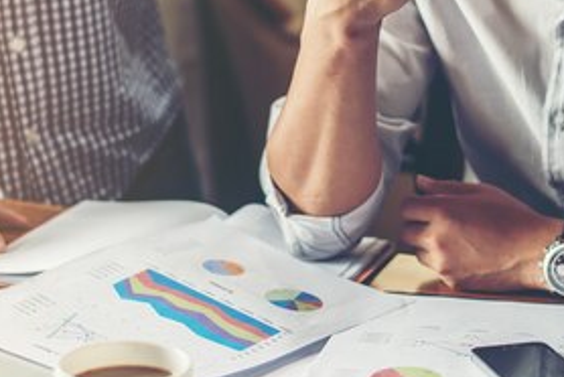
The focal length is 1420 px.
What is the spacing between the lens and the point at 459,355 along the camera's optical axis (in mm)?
1164

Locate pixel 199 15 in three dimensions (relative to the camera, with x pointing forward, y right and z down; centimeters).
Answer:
(321, -19, -39)

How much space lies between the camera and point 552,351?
45.4 inches

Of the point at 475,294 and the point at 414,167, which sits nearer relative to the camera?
the point at 475,294

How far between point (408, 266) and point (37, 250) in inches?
14.6

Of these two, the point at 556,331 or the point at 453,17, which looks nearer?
the point at 556,331

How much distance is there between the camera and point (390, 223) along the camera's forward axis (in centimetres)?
257

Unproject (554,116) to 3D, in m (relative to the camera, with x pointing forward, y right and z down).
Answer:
(1.49, 0.29, -0.08)

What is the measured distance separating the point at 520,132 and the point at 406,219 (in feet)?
0.78

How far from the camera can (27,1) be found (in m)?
1.81

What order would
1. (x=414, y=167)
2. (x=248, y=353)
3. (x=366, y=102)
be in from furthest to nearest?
(x=414, y=167) > (x=366, y=102) > (x=248, y=353)

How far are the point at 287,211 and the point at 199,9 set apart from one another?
1831mm

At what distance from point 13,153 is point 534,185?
2.29 feet

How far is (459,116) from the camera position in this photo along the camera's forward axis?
1599 millimetres

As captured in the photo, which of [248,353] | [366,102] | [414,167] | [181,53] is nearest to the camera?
[248,353]

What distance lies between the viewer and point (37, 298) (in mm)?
1283

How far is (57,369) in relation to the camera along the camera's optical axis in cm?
101

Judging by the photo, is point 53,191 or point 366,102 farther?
point 53,191

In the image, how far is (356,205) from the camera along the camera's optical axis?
1.41m

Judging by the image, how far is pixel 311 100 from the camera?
142cm

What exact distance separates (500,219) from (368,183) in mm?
154

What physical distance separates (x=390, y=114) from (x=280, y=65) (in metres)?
1.56

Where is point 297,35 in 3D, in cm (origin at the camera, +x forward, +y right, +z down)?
(308, 3, -33)
